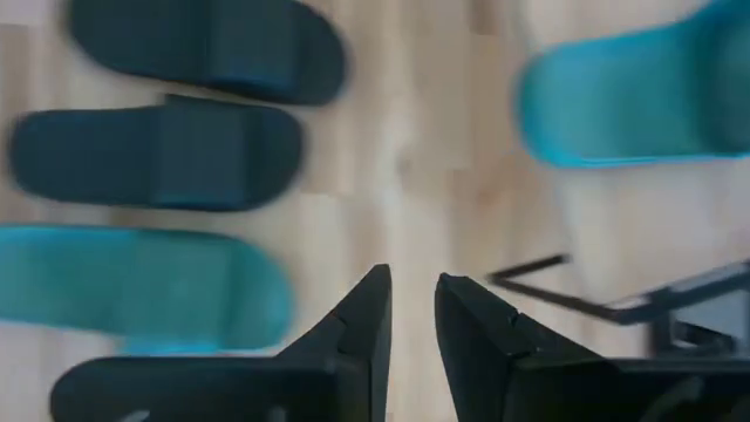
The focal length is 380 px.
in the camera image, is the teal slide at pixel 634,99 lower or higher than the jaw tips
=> higher
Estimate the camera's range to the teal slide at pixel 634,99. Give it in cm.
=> roughly 24.5 cm
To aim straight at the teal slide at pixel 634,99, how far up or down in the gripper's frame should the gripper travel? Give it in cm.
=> up 3.9 cm
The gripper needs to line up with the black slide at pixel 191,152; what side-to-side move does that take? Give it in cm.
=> left 16.0 cm
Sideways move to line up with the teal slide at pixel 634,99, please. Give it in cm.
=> right 15.6 cm
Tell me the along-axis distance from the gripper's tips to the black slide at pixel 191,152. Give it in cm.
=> roughly 20.5 cm
